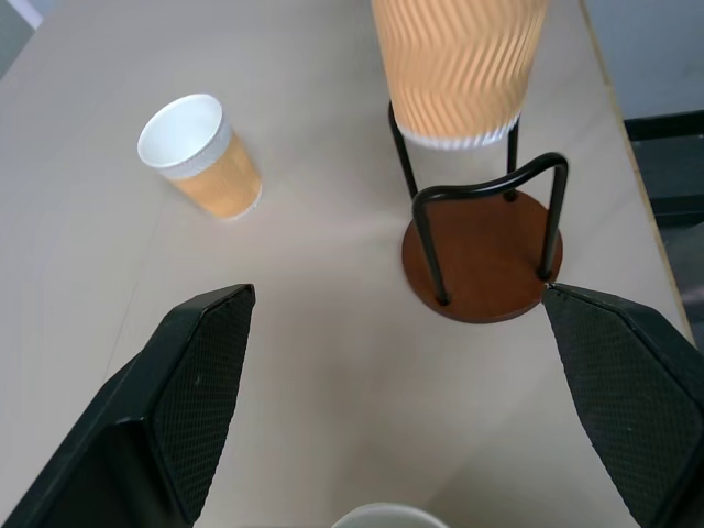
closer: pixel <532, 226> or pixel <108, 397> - Pixel <108, 397>
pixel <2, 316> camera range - 0.414m
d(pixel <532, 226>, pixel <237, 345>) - 0.254m
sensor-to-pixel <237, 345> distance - 0.090m
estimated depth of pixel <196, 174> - 0.327m
